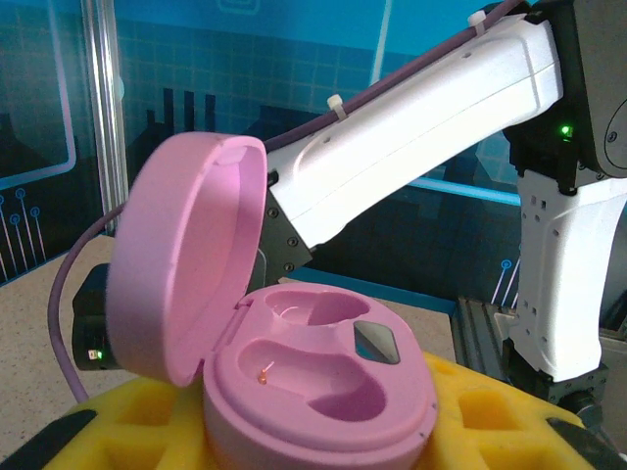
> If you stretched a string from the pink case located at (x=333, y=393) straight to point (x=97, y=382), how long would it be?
Just about 48.1 centimetres.
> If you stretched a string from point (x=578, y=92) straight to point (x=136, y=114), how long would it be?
Just about 73.8 centimetres.
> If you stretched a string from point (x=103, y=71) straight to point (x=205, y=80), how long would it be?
Just about 19.4 centimetres.
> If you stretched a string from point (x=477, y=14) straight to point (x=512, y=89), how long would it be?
Just about 5.0 centimetres.
